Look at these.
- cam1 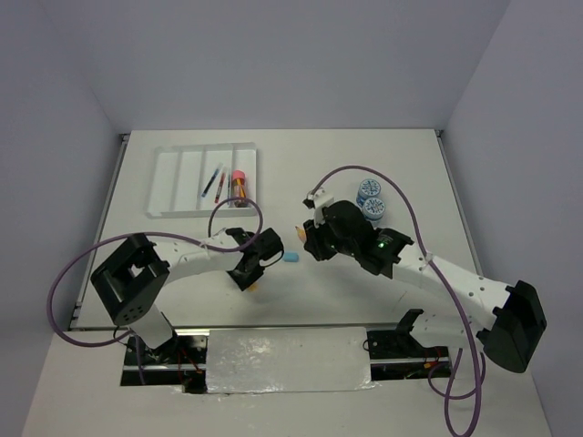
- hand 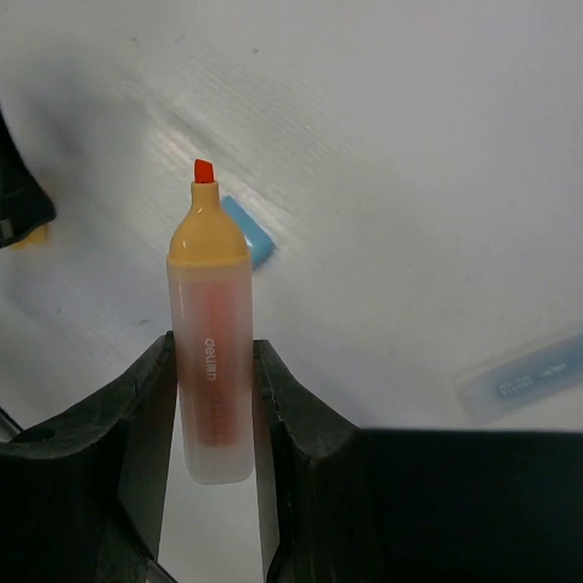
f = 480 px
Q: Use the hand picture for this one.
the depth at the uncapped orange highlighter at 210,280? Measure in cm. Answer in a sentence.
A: That's 13.0 cm.
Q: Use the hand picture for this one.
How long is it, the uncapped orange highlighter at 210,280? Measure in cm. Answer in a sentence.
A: I'd say 10.0 cm.
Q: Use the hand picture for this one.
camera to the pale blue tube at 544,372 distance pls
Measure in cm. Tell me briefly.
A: Depth: 25.3 cm.
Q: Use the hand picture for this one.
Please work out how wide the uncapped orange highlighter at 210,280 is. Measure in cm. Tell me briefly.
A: Approximately 2.2 cm.
